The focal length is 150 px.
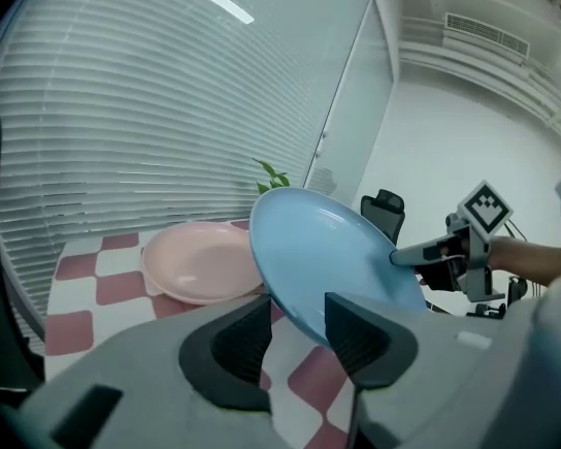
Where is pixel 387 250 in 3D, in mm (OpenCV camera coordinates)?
(171, 43, 215)

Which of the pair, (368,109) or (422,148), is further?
(422,148)

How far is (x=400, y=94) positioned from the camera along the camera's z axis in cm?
119.4

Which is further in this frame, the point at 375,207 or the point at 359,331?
the point at 375,207

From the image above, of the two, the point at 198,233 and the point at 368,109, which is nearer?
the point at 198,233

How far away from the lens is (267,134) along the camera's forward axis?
51.2 centimetres

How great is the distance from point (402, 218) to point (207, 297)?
173.1 centimetres

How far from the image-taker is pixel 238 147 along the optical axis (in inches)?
18.24

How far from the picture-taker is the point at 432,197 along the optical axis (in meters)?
1.193

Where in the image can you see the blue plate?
(324, 258)

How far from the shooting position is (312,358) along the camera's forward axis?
0.182 meters

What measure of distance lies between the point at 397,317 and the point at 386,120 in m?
2.141

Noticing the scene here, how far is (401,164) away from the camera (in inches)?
52.63

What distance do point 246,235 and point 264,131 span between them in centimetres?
36.7

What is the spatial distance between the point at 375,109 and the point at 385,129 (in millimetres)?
424

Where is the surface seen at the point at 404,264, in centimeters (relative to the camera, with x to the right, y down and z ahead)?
(18.3, 6.2, 18.6)

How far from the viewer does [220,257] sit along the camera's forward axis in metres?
0.345

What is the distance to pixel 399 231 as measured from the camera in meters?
1.311
